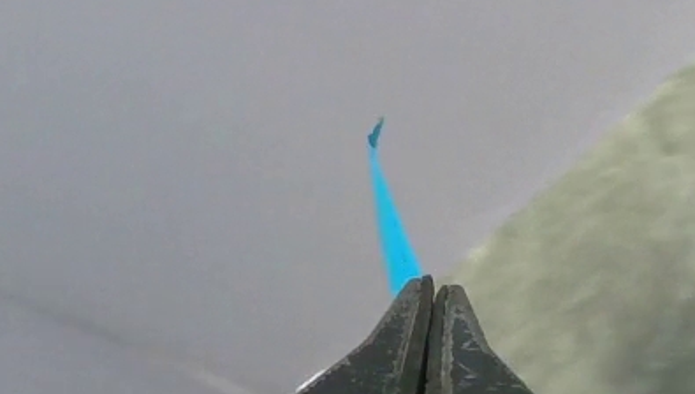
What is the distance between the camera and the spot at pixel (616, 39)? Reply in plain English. The z-distance from the camera to the spot at pixel (616, 39) is 53.5cm.
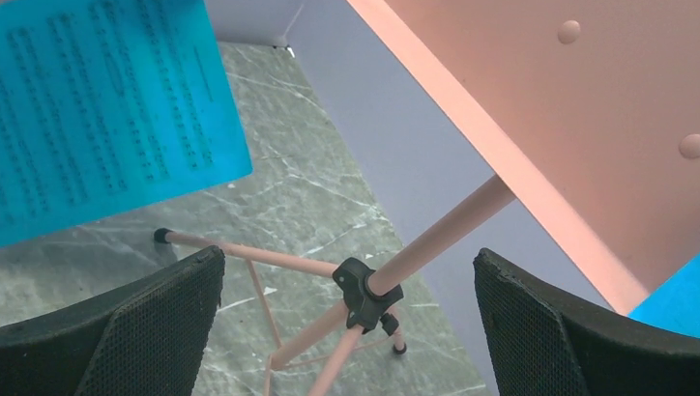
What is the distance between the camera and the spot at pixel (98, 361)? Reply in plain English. The z-distance from the camera to the spot at pixel (98, 361) is 8.2cm.
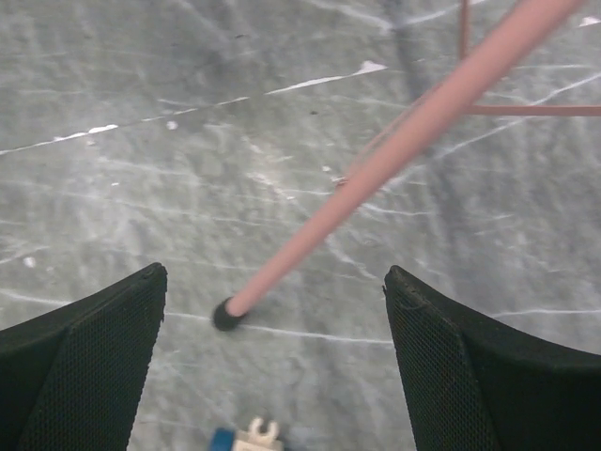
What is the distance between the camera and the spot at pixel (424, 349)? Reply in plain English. The z-distance from the camera to the spot at pixel (424, 349) is 10.6cm.
